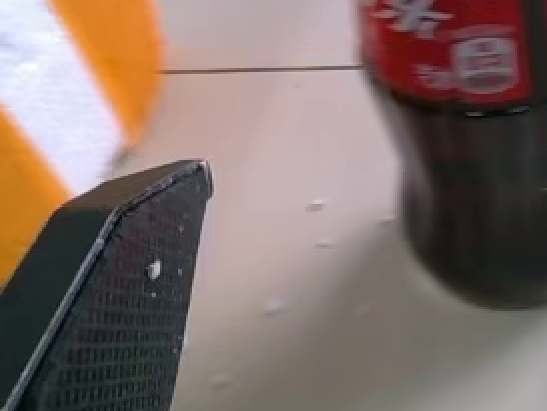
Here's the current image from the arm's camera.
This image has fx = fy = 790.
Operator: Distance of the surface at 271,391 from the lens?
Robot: 20.3 cm
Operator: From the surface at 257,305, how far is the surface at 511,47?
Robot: 10.7 cm
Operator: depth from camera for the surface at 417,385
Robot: 19.4 cm
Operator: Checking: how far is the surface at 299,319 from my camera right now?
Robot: 21.4 cm
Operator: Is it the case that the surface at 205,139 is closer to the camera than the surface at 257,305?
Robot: no
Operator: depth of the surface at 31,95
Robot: 22.5 cm
